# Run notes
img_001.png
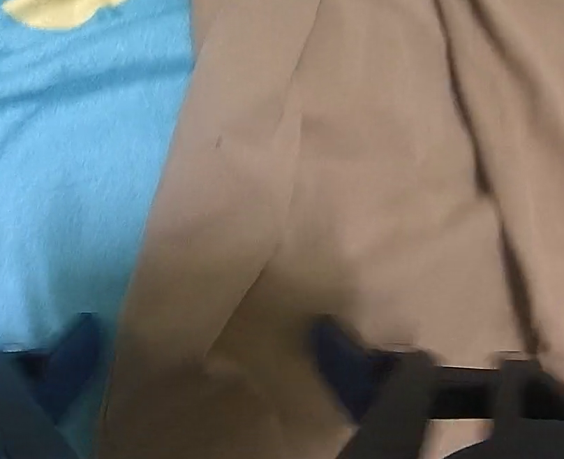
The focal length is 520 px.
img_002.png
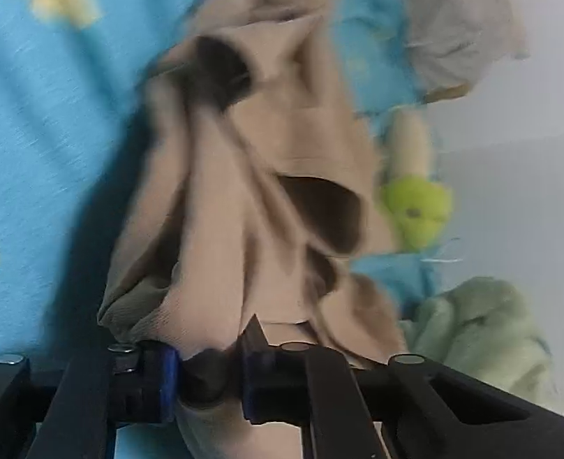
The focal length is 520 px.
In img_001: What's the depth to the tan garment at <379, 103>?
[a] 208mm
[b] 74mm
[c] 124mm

a

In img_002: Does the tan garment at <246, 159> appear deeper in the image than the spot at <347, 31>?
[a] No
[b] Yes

a

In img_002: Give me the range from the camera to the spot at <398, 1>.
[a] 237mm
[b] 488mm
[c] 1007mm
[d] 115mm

c

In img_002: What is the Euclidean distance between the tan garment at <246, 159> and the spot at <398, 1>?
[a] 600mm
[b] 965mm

b

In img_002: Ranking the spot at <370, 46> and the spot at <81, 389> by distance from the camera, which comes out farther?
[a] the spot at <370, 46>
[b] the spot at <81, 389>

a

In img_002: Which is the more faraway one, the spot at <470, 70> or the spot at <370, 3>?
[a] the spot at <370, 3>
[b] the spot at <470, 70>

b

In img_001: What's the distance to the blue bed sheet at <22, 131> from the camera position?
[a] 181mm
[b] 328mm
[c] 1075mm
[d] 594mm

a

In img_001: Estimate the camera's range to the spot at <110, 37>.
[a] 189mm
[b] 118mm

a

